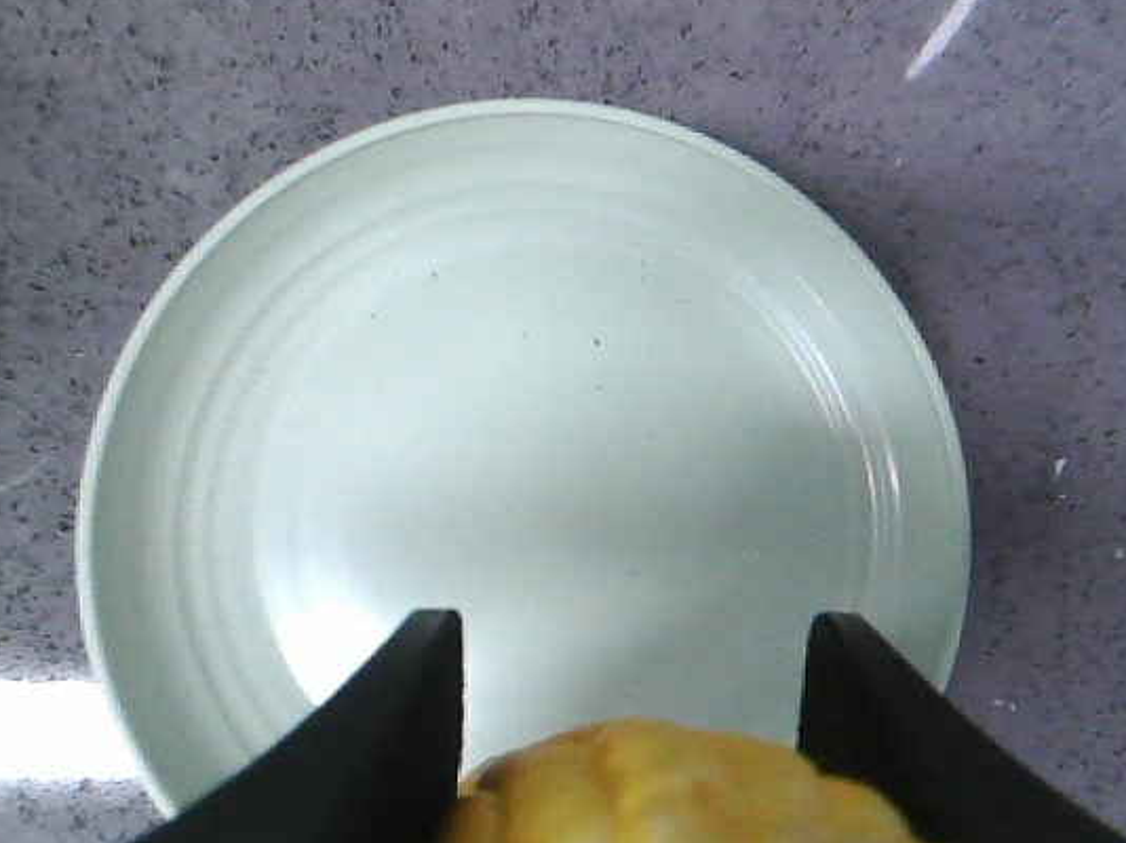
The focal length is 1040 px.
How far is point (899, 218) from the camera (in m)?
0.283
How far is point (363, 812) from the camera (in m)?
0.077
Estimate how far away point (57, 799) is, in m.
0.247
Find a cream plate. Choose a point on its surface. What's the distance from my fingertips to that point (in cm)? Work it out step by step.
Where the fingertips would meet: at (643, 688), depth: about 12.0 cm
Cream plate: at (530, 365), depth: about 26.1 cm
Forward = object depth - fingertip depth = 26.1 - 12.0 = 14.1 cm
Right of the fingertips: about -2.8 cm
Down from the fingertips: about -4.6 cm
Distance = sqrt(forward^2 + right^2 + down^2) = sqrt(14.1^2 + (-2.8)^2 + (-4.6)^2) = 15.1 cm
